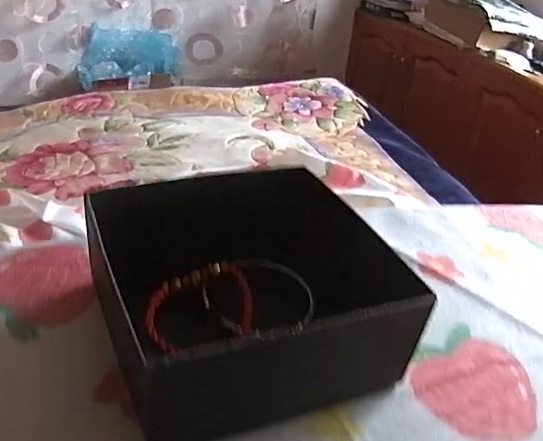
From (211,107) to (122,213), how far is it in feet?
3.635

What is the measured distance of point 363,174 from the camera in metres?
0.869

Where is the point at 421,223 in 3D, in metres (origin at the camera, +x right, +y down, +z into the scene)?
(0.114, -0.001, 0.388)

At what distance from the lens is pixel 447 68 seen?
69.76 inches

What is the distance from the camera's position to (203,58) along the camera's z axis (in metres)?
2.064

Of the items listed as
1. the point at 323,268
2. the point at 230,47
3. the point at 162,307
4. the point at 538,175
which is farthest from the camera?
the point at 230,47

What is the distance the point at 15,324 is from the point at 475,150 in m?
1.688

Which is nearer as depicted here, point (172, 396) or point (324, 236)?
point (172, 396)

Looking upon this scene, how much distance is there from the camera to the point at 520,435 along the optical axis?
0.222 meters

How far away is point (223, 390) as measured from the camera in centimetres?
18.1

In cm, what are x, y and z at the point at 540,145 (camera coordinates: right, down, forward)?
(80.5, -26.9, 142.7)

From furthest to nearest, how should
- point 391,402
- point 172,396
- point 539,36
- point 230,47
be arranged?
1. point 230,47
2. point 539,36
3. point 391,402
4. point 172,396

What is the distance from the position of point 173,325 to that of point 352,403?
0.097 metres

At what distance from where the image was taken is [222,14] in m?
1.998

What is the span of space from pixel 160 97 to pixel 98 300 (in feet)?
3.786

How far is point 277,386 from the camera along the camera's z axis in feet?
0.638

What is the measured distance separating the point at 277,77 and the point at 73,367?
210.9 centimetres

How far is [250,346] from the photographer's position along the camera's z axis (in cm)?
17.6

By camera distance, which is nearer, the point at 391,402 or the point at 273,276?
the point at 391,402

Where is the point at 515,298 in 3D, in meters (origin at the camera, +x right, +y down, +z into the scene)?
(0.165, 0.045, 0.323)

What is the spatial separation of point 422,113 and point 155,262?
5.935 feet

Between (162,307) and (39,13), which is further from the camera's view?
(39,13)

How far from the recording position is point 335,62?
2301 millimetres
